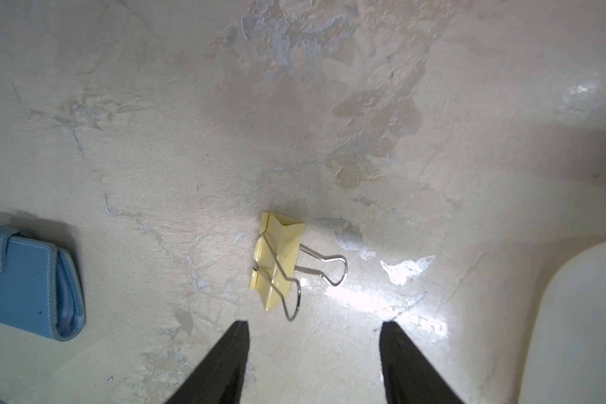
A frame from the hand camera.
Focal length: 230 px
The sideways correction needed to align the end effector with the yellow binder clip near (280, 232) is 0.021 m to the left.
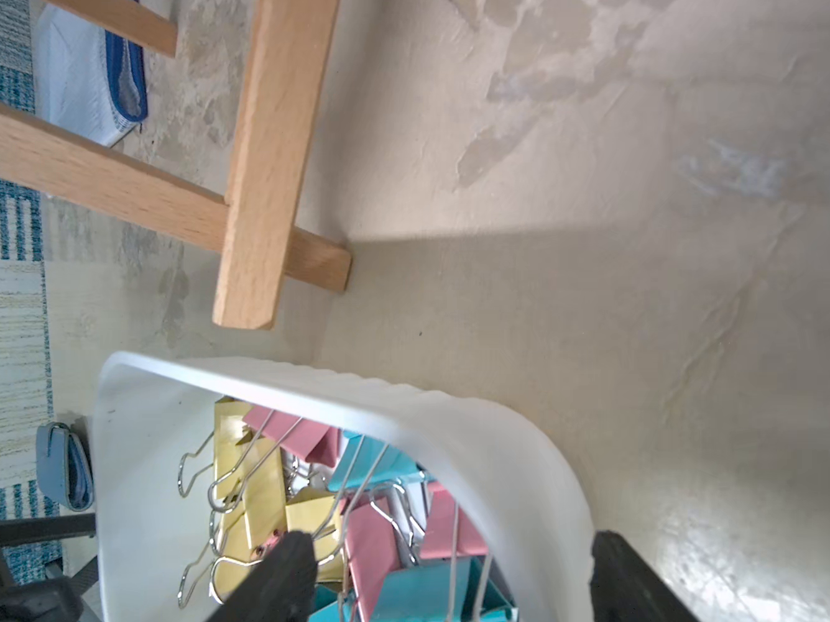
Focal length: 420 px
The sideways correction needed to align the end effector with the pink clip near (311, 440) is 0.061 m to the left.
